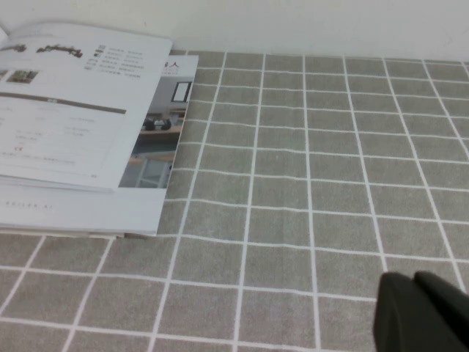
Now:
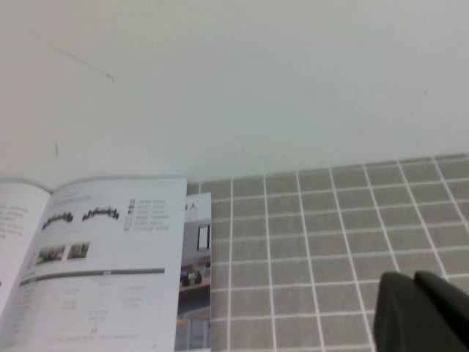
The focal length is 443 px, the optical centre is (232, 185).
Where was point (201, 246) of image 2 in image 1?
[177, 99]
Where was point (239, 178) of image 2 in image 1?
[235, 53]
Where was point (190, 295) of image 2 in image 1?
[153, 139]
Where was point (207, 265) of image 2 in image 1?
[180, 116]
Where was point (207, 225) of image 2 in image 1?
[187, 82]
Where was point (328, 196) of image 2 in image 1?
[338, 80]
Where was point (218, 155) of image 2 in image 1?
[215, 10]
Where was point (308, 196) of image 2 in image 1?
[314, 76]
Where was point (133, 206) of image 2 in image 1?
[101, 51]
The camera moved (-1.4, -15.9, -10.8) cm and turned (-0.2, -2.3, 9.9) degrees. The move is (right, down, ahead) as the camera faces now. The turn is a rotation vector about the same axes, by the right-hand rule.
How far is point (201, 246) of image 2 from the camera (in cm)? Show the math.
Same point in image 1: (177, 99)
Lens distortion: small
Corrected for the turn = (177, 99) rotated by (0.2, 2.3, -9.9) degrees = (181, 107)
Disparity in y = 107 - 246 = -139 px
Pixels from centre = 107 - 185 = -78 px
Depth = (focal length · move down - pixels from centre · move ahead) / disparity = (443 · (-15.9) - (-78) · (-10.8)) / (-139) = (-7043.7 - 842.4) / (-139) = -7886.1 / (-139) = 56.7 cm
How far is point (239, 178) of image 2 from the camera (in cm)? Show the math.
Same point in image 1: (235, 53)
Lens distortion: small
Corrected for the turn = (235, 53) rotated by (0.2, 2.3, -9.9) degrees = (230, 51)
Disparity in y = 51 - 178 = -127 px
Pixels from centre = 51 - 185 = -134 px
Depth = (focal length · move down - pixels from centre · move ahead) / disparity = (443 · (-15.9) - (-134) · (-10.8)) / (-127) = (-7043.7 - 1447.2) / (-127) = -8490.9 / (-127) = 66.9 cm
